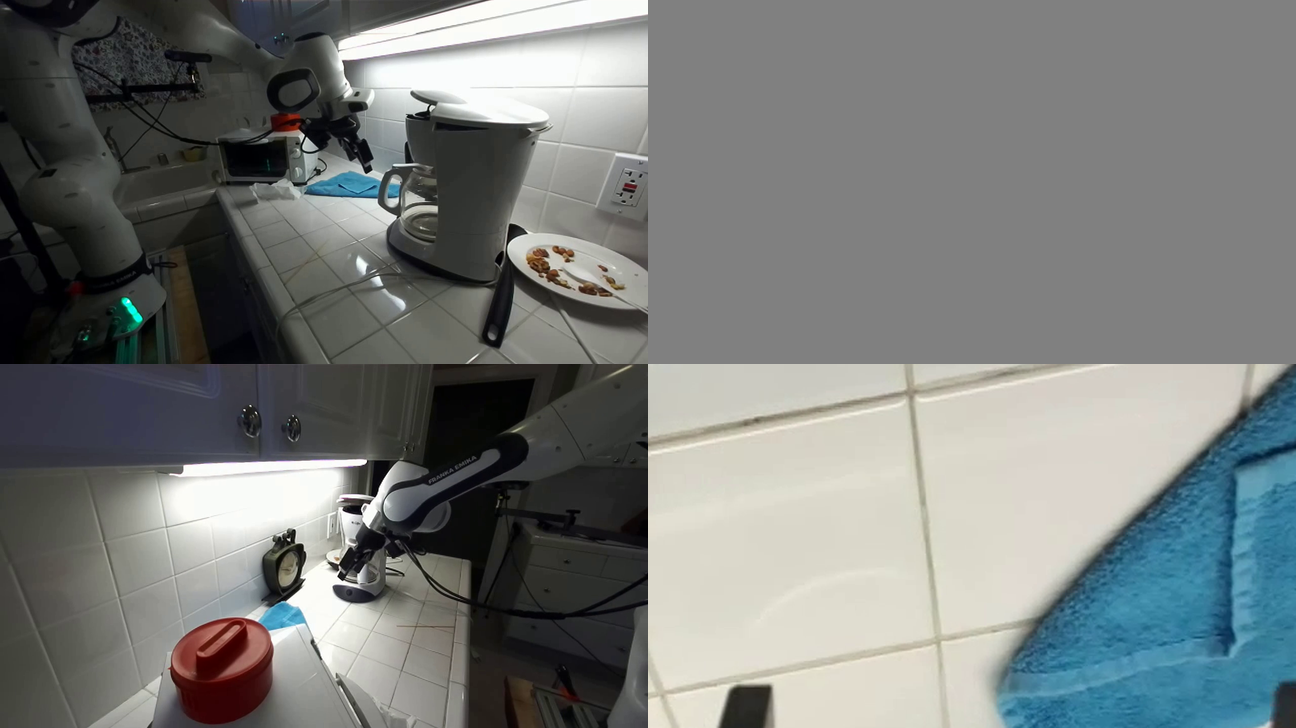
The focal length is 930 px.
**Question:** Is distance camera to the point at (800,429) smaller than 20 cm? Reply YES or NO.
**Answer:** NO

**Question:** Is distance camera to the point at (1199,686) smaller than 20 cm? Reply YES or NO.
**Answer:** NO

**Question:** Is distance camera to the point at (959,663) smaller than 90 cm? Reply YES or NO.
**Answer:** YES

